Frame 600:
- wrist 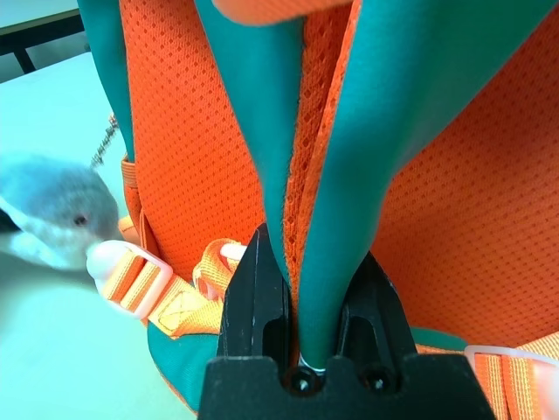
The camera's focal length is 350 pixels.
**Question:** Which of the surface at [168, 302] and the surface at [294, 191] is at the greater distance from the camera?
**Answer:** surface at [168, 302]

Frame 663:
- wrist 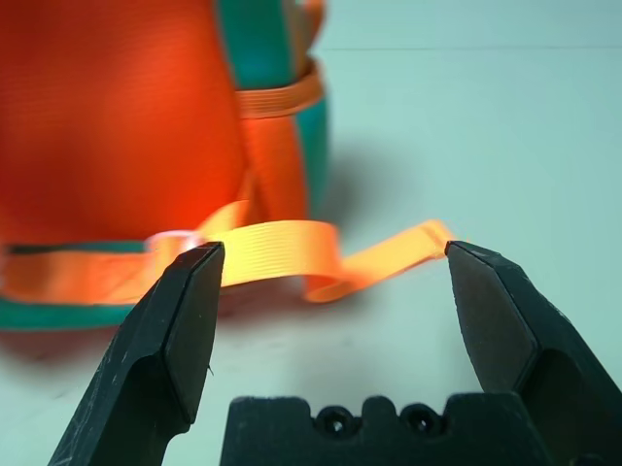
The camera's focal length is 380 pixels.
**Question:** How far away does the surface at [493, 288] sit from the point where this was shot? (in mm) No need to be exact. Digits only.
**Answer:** 94

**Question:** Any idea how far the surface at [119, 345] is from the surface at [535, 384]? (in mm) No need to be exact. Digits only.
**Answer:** 86

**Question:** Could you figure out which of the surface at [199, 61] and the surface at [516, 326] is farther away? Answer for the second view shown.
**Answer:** surface at [199, 61]

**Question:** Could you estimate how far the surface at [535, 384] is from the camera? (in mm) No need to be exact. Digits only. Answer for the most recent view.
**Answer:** 79

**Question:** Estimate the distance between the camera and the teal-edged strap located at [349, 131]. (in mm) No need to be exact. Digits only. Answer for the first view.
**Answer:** 61

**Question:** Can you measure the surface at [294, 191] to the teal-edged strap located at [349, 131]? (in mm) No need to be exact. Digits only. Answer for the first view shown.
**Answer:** 19

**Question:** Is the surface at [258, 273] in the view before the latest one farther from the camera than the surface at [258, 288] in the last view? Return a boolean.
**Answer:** false

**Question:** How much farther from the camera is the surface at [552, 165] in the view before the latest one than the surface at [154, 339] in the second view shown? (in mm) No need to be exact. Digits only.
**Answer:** 23

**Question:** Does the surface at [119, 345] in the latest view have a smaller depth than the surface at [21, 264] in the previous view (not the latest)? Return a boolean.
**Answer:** true

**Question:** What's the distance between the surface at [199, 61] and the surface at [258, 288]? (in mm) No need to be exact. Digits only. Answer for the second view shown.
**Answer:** 128

